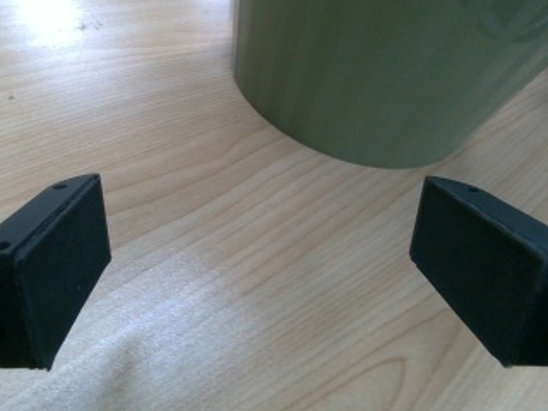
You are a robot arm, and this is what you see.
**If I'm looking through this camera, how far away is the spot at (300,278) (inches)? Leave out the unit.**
6.3

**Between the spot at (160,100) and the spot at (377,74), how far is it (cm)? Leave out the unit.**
11.7

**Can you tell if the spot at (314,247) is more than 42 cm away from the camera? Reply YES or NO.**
NO

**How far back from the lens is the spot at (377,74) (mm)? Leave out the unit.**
163

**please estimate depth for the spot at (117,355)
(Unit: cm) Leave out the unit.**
12.4

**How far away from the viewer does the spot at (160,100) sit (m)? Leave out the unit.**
0.206

